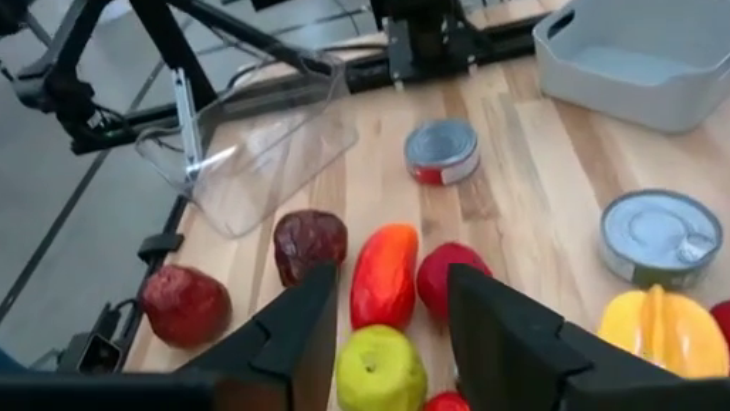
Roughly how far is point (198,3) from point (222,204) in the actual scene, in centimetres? It comes to 30.3 centimeters.
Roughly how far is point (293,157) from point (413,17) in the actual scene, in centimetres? It comes to 27.0 centimeters.
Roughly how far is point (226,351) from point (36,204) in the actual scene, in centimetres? It comes to 287.5 centimeters.
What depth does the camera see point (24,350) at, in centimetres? The camera is 168.3 centimeters from point (24,350).
